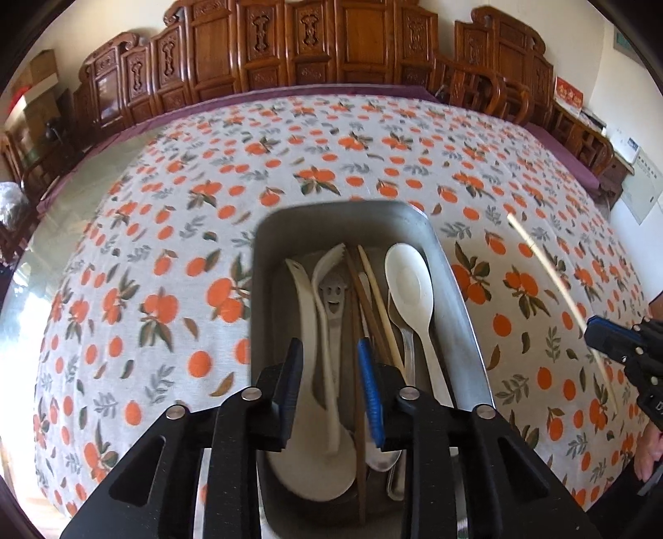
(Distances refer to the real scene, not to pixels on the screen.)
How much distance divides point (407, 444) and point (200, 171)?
1.252ft

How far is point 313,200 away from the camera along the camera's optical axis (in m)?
0.260

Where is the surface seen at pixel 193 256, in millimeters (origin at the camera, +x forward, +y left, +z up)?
(221, 133, 25)

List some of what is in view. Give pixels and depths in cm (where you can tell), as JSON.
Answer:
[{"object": "metal spoon handle", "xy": [408, 353], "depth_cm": 16.5}, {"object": "white fork", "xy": [330, 265], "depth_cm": 20.3}, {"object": "tray", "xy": [452, 299], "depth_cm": 14.4}, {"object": "white spoon", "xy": [408, 282], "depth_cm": 17.8}, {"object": "held chopstick", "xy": [555, 282]}, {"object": "white rice paddle", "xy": [307, 398], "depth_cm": 14.5}]

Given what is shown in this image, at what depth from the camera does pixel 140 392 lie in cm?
15.0

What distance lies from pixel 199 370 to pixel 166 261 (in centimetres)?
12.3

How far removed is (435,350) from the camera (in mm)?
166

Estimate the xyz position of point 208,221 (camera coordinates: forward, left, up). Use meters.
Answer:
(0.247, 0.132, 0.065)

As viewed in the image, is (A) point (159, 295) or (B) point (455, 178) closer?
(A) point (159, 295)

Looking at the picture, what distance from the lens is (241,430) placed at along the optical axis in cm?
6.1

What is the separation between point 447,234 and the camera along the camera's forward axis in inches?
9.24

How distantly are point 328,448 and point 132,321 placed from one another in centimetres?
20.1

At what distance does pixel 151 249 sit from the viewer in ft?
0.750

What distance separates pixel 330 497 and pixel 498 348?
166mm

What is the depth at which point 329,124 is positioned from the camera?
37.1 cm

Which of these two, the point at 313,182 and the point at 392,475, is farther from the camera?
the point at 313,182

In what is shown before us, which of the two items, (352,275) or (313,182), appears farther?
(313,182)

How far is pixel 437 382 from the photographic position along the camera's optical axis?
5.90 inches
